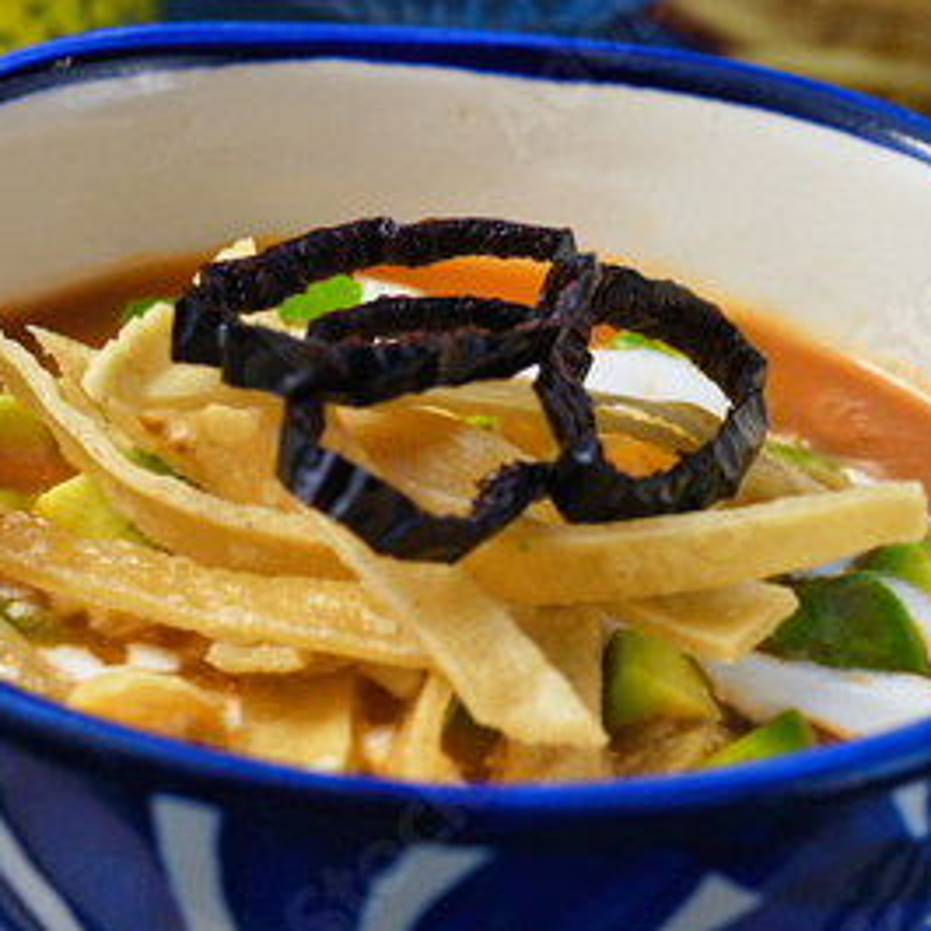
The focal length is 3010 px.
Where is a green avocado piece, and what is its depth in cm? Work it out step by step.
Position in the image: (852, 628)
Edges: (789, 617), (922, 638)
Apparent size = sqrt((922 - 789)^2 + (638 - 617)^2) = 135 px
Physical size ≈ 1.4 cm
Depth = focal length * physical size / apparent size = 3010 * 1.4 / 135 = 31.2 cm
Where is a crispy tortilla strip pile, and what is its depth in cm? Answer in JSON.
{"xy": [376, 600], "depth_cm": 29.1}
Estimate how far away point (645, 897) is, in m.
0.254
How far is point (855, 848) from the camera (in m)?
0.257
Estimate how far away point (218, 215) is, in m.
0.394
